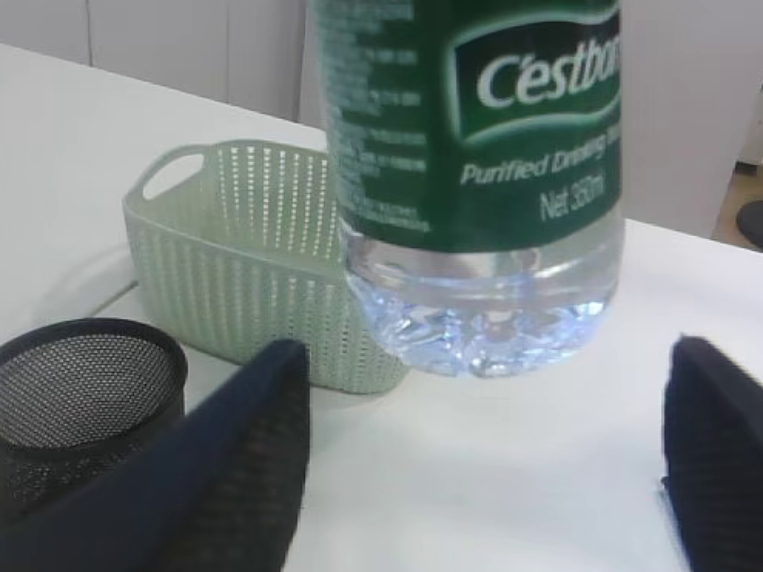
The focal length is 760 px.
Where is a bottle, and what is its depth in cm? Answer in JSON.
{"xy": [466, 110], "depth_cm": 12.0}
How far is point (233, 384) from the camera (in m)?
0.10
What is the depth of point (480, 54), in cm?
11.7
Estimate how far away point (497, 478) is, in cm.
43.7
